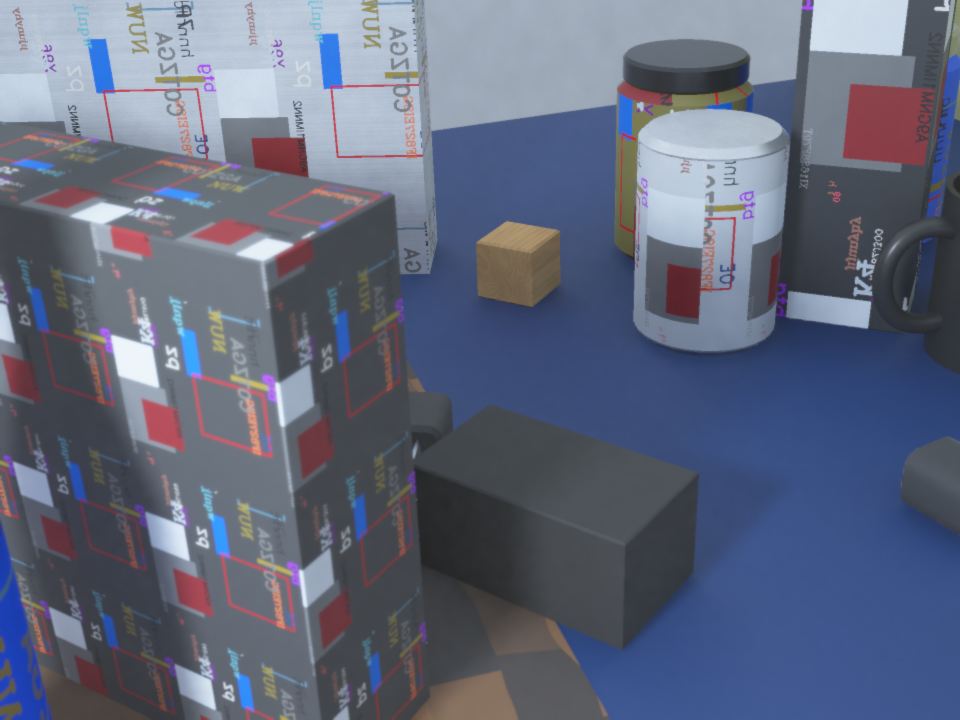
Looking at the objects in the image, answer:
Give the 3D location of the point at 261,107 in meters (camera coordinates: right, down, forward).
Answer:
(-0.123, -0.142, 0.694)

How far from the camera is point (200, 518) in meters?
0.349

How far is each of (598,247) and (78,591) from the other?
441 millimetres

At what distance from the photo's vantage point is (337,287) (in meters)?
0.320

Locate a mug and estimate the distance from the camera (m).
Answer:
(943, 284), 0.601 m

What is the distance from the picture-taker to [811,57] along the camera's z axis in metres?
0.601

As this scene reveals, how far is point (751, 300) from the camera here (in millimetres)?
617

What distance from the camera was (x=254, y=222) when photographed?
31.6 centimetres

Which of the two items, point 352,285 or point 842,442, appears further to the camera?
point 842,442

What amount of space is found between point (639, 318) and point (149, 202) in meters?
0.359

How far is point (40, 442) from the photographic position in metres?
0.377

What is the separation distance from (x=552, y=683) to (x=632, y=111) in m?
0.378

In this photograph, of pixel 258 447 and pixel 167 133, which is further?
pixel 167 133

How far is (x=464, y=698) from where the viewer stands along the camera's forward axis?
416 mm

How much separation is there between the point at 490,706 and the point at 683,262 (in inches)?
10.74

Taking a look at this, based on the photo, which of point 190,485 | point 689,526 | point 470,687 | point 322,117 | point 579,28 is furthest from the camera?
point 579,28

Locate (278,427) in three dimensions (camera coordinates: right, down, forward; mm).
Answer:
(-51, 17, 315)

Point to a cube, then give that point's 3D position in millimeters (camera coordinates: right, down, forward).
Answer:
(518,263), at (21, -53, 680)

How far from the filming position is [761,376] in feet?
2.002
